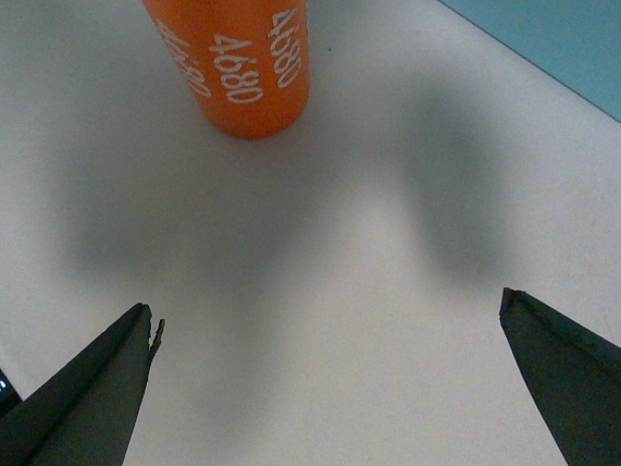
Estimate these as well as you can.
Question: How far forward until the jaws are level with the cylinder at pixel (228, 43)?
Answer: Along the gripper's pointing direction, the cylinder at pixel (228, 43) lies ahead of the fingertips by 1.8 in.

Question: Does the hand's line of travel pass the cylinder at pixel (228, 43) at a distance of 1 in or less? Answer yes or no.
Answer: no

